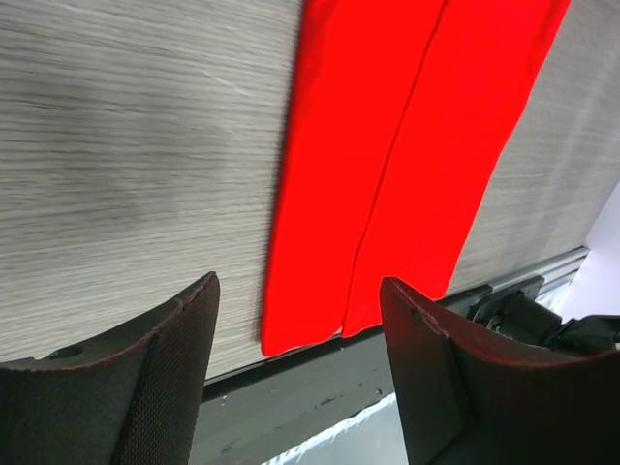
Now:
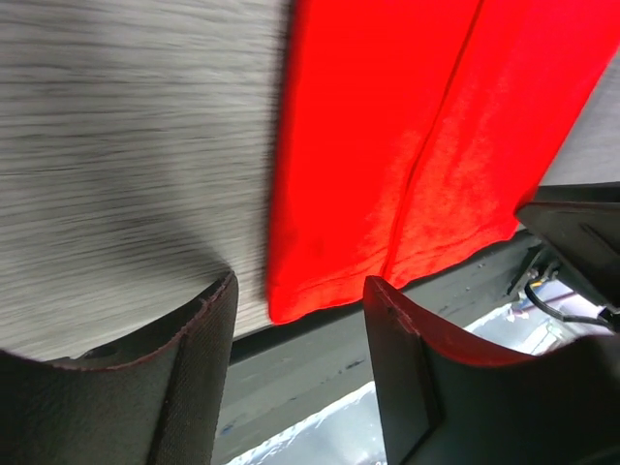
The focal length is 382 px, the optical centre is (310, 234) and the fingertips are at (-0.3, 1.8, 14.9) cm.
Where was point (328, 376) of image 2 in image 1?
[306, 410]
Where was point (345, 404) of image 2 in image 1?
[321, 441]
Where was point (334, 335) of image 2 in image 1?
[311, 373]
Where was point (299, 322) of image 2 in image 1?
[286, 357]
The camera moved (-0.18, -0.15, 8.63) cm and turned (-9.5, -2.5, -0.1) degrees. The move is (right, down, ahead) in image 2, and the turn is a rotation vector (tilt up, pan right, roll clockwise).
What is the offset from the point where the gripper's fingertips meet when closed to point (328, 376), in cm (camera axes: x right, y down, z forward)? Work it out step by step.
In image 1: (306, 410)
Lens distortion: small
Without the rotation = (306, 410) rotated by (9.5, 2.5, 0.1) degrees = (322, 338)
Shift in y = 338 - 376 = -38 px
Pixels from centre = 338 - 234 = 104 px
Depth = (focal length * move down - pixels from centre * move ahead) / shift = (382 * (-0.15) - 104 * 8.63) / (-38) = (-57.3 - 897.52) / (-38) = -954.82 / (-38) = 25.1 cm
Right of the camera = (x - centre x) * depth / focal length = (328 - 310) * 25.1 / 382 = 1.2 cm
Down from the camera = (y - centre y) * depth / focal length = (376 - 234) * 25.1 / 382 = 9.3 cm
From the fingertips = (right, down, depth) - fingertips = (1.2, 9.3, 25.1) - (-0.3, 1.8, 14.9) = (1.5, 7.5, 10.2) cm
If I closed now, would that point be between the fingertips? no
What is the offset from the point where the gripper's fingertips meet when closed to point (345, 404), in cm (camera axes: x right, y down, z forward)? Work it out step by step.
In image 1: (321, 441)
Lens distortion: small
Without the rotation = (321, 441) rotated by (9.5, 2.5, 0.1) degrees = (336, 366)
Shift in y = 366 - 404 = -38 px
Pixels from centre = 366 - 234 = 132 px
Depth = (focal length * move down - pixels from centre * move ahead) / shift = (382 * (-0.15) - 132 * 8.63) / (-38) = (-57.3 - 1139.16) / (-38) = -1196.46 / (-38) = 31.5 cm
Right of the camera = (x - centre x) * depth / focal length = (345 - 310) * 31.5 / 382 = 2.9 cm
Down from the camera = (y - centre y) * depth / focal length = (404 - 234) * 31.5 / 382 = 14.0 cm
From the fingertips = (right, down, depth) - fingertips = (2.9, 14.0, 31.5) - (-0.3, 1.8, 14.9) = (3.2, 12.2, 16.6) cm
If I closed now, would that point be between the fingertips? no
